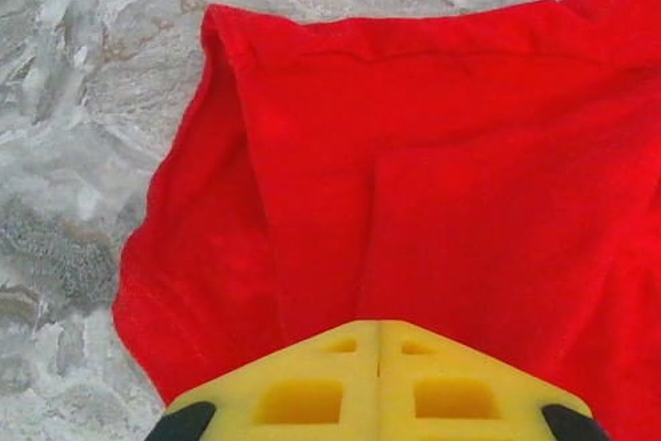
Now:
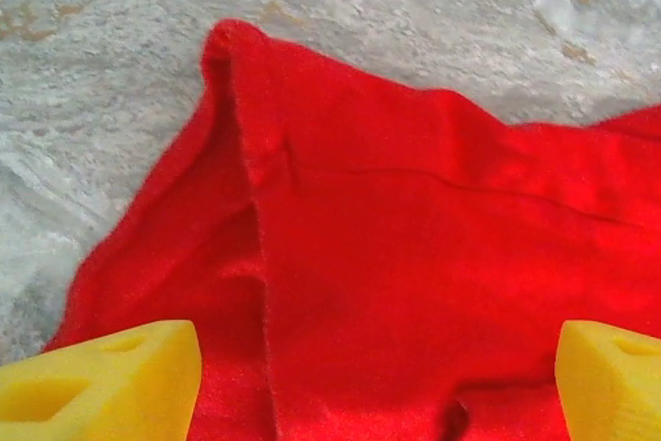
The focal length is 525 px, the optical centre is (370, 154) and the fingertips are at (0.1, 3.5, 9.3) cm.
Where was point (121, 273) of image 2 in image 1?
[181, 179]
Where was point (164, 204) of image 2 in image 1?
[197, 124]
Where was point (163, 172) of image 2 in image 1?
[193, 104]
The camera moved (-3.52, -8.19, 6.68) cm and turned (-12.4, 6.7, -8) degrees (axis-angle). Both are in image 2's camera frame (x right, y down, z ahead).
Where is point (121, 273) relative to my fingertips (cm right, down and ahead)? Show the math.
Same point in image 1: (181, 179)
Lens distortion: small
Without the rotation = (181, 179) rotated by (12.4, -6.7, 8) degrees = (110, 30)
Shift in y = 30 - 273 = -243 px
Pixels from centre = 30 - 154 = -124 px
Depth = (focal length * move down - pixels from centre * move ahead) / shift = (525 * (-8.19) - (-124) * 6.68) / (-243) = (-4299.75 - (-828.32)) / (-243) = -3471.43 / (-243) = 14.3 cm
Right of the camera = (x - centre x) * depth / focal length = (121 - 370) * 14.3 / 525 = -6.8 cm
Down from the camera = (y - centre y) * depth / focal length = (273 - 154) * 14.3 / 525 = 3.2 cm
From the fingertips = (right, down, depth) - fingertips = (-6.8, 3.2, 14.3) - (0.1, 3.5, 9.3) = (-6.9, -0.3, 5.0) cm
Is that point where the fingertips would close? no
